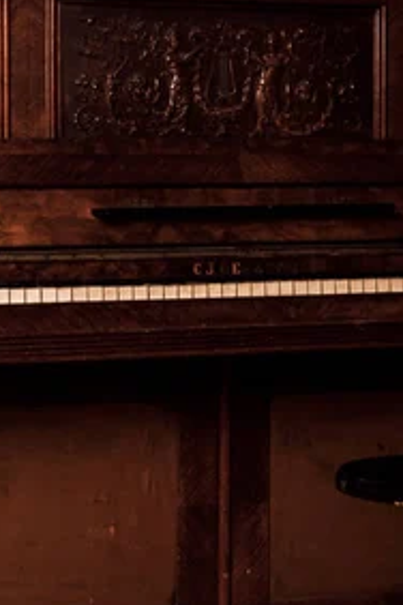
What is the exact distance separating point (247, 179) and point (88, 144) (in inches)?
13.5

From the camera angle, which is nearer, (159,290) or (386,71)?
(159,290)

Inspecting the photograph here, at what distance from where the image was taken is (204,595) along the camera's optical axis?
4.19 m

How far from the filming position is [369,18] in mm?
4335

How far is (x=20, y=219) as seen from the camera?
3.87m

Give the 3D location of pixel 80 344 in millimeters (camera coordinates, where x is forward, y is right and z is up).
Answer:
(3610, -225, -77)

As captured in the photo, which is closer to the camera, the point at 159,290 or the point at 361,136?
the point at 159,290

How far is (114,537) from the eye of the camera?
162 inches

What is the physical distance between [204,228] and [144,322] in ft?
1.25

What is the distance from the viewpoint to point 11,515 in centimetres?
402

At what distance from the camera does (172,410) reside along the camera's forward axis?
4133 millimetres

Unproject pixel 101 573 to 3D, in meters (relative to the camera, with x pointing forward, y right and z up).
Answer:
(4.11, -0.21, -0.57)

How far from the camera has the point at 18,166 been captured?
3.91 m

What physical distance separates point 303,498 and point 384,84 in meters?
0.94

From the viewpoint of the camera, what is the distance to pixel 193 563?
13.7 feet

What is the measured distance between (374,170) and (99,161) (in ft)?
1.99

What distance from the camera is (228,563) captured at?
4.19 metres

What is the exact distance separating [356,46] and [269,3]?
238 millimetres

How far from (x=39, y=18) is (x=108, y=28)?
16cm

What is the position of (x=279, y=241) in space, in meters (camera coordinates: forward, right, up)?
(3.99, 0.16, 0.13)
